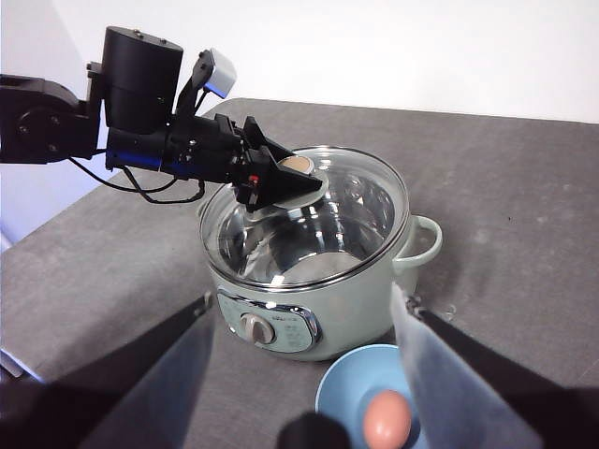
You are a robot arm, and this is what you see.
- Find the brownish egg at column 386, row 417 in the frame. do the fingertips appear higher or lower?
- Higher.
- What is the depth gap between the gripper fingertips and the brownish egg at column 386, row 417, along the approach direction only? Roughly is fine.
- Roughly 7in.
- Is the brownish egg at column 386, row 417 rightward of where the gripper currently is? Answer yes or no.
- Yes.
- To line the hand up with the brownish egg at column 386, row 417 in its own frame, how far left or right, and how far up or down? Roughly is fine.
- Right 3in, down 9in.
